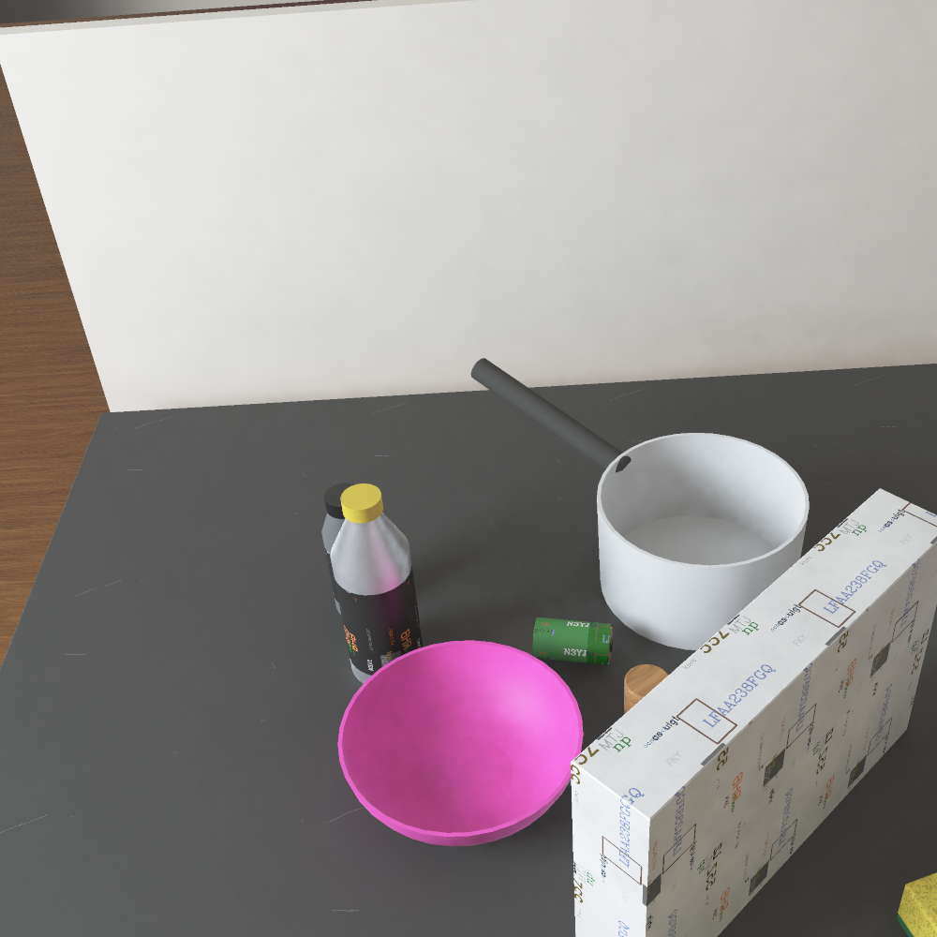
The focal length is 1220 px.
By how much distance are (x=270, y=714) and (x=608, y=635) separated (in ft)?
0.905

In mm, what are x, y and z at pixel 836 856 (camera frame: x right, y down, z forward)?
(252, 266, 833)

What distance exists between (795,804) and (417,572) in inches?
16.08

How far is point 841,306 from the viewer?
129.2 centimetres

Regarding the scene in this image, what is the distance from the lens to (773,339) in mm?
1317

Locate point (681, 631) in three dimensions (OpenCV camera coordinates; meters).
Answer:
(0.171, 0.131, 0.977)

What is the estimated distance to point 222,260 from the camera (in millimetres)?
1256

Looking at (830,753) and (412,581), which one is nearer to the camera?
(830,753)

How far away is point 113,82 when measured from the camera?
113.8 cm

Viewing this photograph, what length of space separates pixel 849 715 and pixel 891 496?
0.147m

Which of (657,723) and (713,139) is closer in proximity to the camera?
(657,723)

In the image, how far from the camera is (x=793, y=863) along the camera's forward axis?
32.75 inches

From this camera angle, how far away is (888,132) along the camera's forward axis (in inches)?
46.06

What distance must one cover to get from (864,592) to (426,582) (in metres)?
0.433

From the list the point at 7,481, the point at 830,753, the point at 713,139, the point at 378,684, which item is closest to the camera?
the point at 830,753

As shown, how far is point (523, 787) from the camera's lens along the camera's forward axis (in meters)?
0.889

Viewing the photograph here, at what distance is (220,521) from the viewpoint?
1.157 m
